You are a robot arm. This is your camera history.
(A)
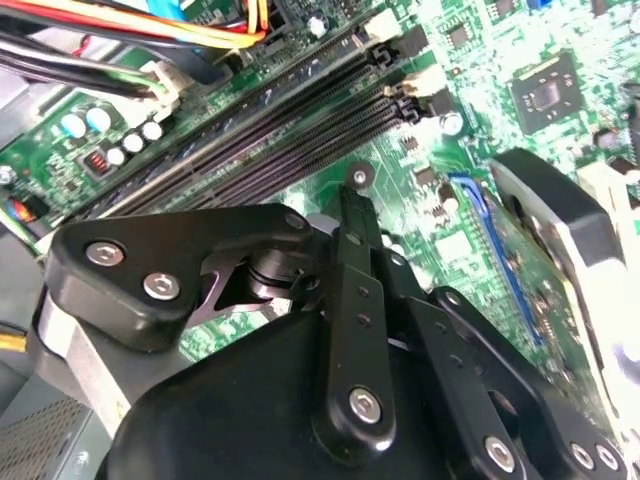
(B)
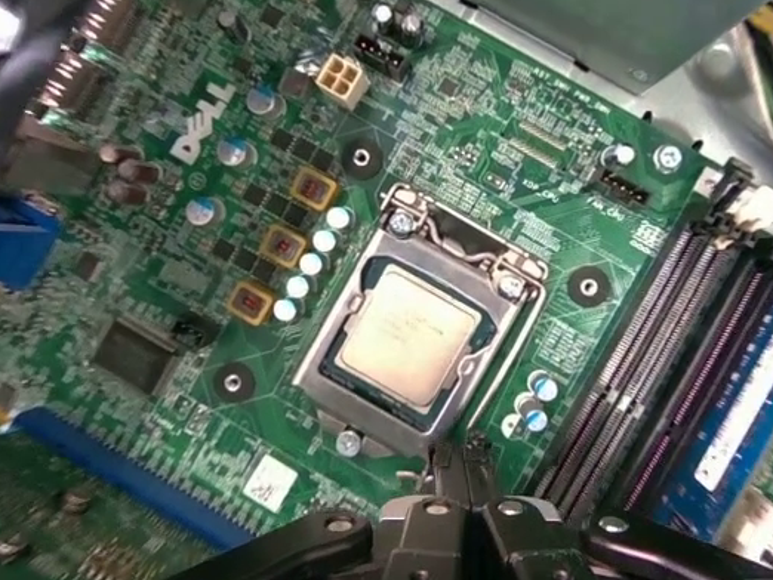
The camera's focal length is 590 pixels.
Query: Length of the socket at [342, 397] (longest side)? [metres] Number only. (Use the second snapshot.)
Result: 0.075
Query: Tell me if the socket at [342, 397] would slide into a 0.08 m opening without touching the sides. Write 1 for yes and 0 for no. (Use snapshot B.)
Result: 1
